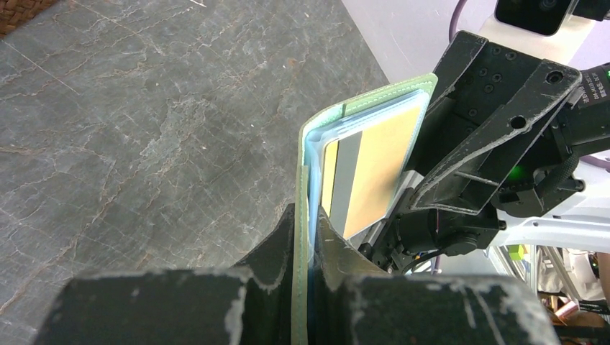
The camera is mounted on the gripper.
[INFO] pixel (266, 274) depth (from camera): 7 cm
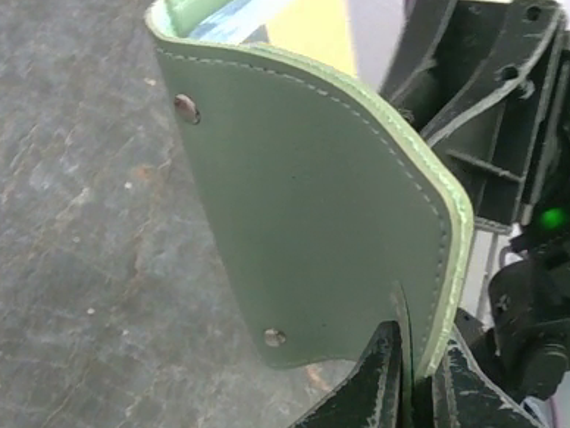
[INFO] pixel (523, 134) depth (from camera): 26 cm
